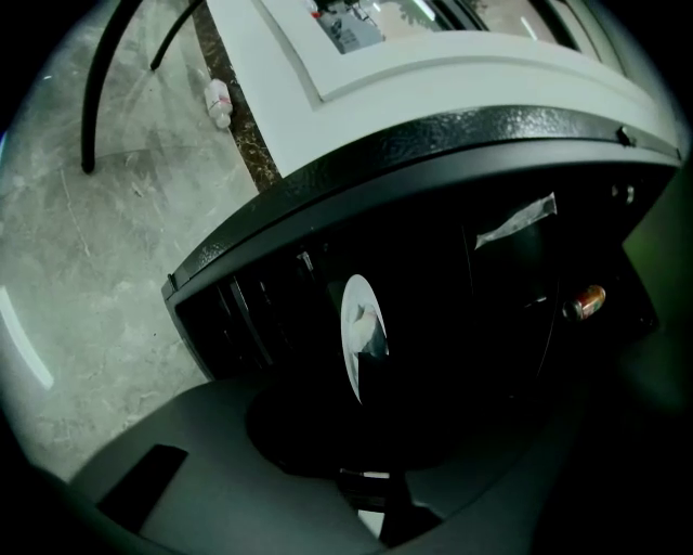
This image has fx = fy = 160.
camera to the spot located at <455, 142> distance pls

4.6 cm

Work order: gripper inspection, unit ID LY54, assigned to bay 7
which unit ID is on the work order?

The unit ID is LY54.

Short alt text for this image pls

Fisheye gripper view of a dark surface indoors

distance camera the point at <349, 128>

31.4 cm

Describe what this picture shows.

A fisheye view from a gripper over a very dark surface with a white oval item and a few other small things on it, next to a white panel and a grey marble-look floor.

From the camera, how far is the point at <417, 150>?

5.1 cm

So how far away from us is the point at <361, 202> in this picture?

6.3 cm

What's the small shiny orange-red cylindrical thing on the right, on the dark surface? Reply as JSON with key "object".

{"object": "can"}

